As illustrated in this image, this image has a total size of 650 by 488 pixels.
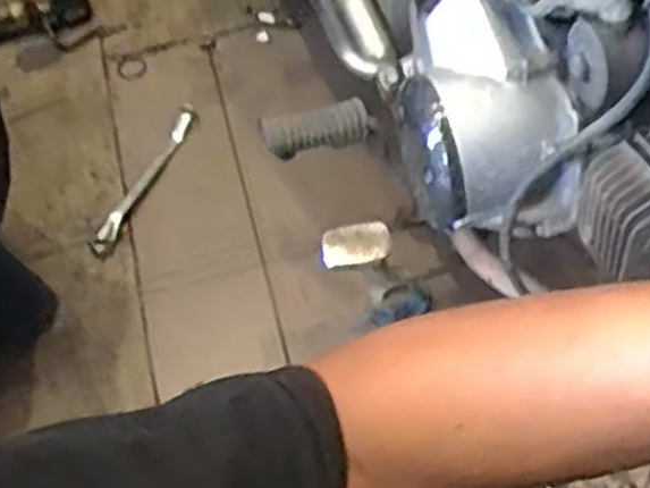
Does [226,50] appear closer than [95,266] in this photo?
No

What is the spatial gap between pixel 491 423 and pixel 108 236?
857mm

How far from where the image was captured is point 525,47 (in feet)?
2.16

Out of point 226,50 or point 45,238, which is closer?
point 45,238

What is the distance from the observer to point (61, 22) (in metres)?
1.36

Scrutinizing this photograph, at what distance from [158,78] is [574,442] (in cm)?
110.8

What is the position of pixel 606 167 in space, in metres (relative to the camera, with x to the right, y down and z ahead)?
(0.205, -0.056, 0.647)

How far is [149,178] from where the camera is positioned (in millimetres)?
1152

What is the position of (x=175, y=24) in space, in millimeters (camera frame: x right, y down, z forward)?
(-225, -331, 1357)

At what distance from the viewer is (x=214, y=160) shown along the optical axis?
45.97 inches

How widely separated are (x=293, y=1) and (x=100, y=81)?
0.987ft

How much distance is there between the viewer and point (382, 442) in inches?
13.39

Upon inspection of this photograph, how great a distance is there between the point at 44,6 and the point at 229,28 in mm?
284

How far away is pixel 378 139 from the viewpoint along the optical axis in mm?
781

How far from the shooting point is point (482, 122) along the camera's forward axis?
666mm

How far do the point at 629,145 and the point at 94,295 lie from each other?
667 millimetres

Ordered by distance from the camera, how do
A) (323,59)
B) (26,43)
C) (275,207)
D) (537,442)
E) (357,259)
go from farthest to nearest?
(26,43), (323,59), (275,207), (357,259), (537,442)

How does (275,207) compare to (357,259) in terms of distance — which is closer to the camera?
(357,259)

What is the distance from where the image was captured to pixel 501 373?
0.31 m

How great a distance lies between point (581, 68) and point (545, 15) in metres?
0.05

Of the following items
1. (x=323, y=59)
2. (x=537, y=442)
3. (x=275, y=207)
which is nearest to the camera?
(x=537, y=442)

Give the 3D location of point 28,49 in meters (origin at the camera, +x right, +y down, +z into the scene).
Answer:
(-0.447, -0.294, 1.366)

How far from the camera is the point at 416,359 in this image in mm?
332
